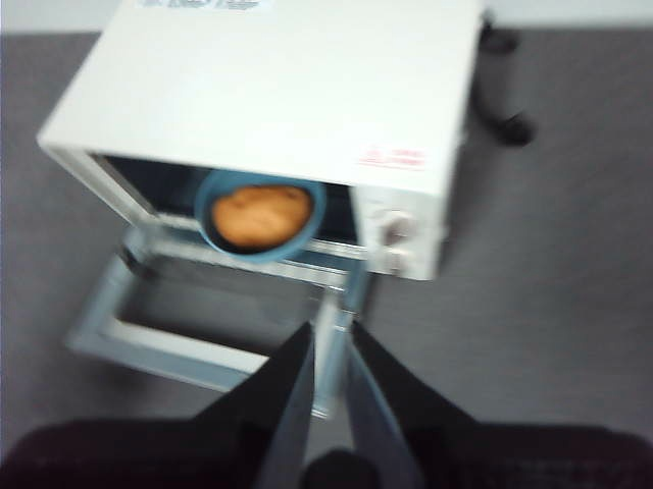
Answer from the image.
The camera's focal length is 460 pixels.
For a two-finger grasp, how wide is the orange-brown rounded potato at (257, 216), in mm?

That'd be about 56 mm.

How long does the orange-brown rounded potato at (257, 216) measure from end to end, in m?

It's about 0.089 m long.

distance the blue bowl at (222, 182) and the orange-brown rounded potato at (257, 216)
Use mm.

approx 53 mm

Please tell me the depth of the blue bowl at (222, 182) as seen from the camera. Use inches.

Its depth is about 17.2 in.

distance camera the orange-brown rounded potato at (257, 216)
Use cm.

41.5 cm.

